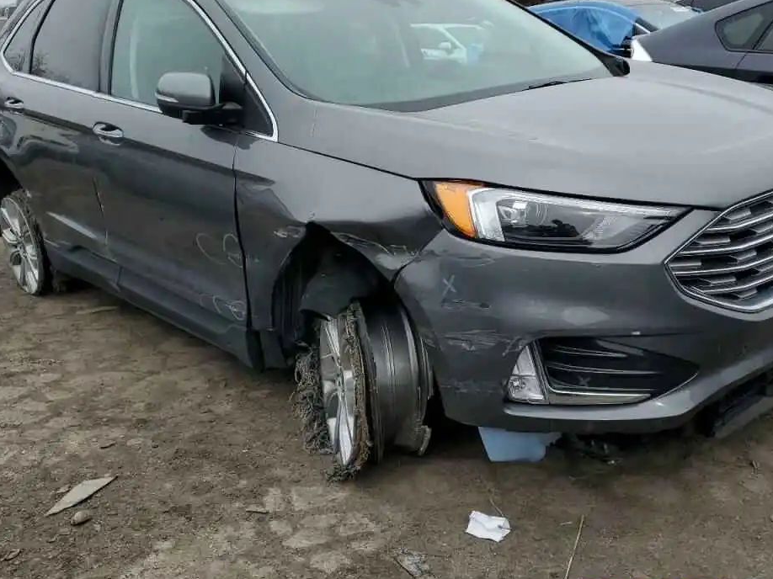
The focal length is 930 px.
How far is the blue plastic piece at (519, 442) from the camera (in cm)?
291.2
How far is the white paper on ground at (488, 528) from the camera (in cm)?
273.8
